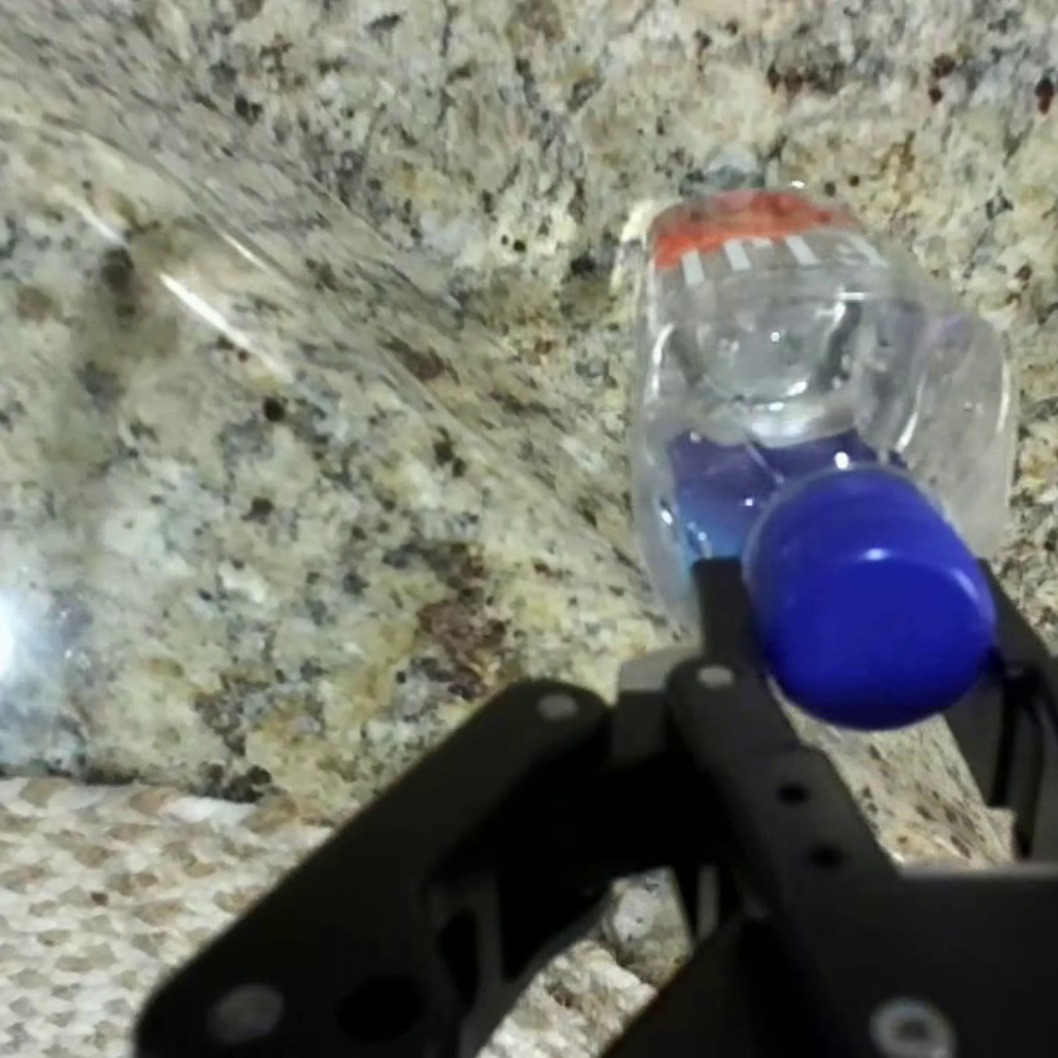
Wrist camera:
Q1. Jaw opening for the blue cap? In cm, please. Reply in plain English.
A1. The width across the blue cap works out to 2.9 centimeters.

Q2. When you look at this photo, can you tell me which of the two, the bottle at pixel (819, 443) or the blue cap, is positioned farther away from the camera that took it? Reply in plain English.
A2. For the bottle at pixel (819, 443) versus the blue cap, the deeper object is the bottle.

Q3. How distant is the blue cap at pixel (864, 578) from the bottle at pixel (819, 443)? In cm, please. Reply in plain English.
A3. In the real scene, the bottle at pixel (819, 443) and the blue cap at pixel (864, 578) are separated by 4.9 centimeters, point to point.

